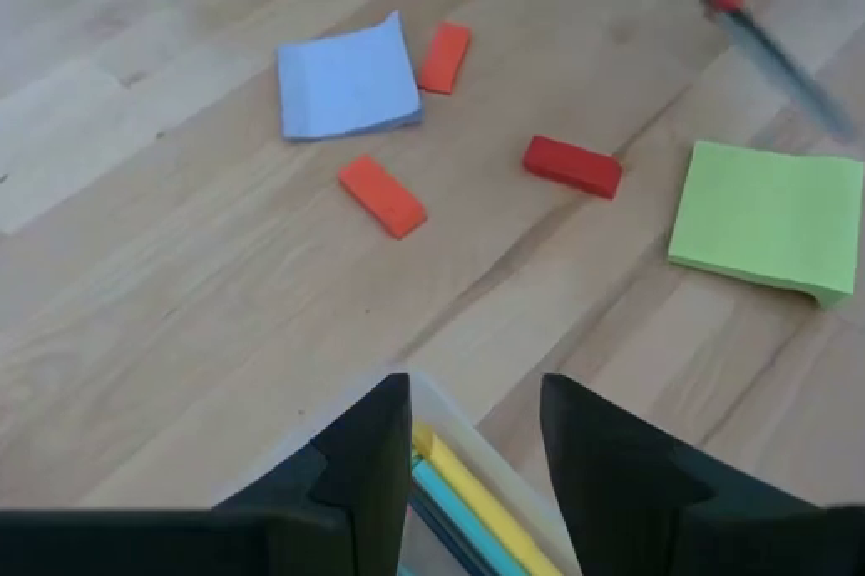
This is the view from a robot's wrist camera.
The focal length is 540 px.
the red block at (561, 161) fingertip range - 0.20 meters.
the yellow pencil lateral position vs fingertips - 0.01 meters left.
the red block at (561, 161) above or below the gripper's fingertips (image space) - Above.
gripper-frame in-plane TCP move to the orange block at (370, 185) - 0.04 meters left and 0.02 meters up.
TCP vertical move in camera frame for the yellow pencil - Down.
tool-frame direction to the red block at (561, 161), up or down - Up.
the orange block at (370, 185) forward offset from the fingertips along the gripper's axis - 0.18 meters.
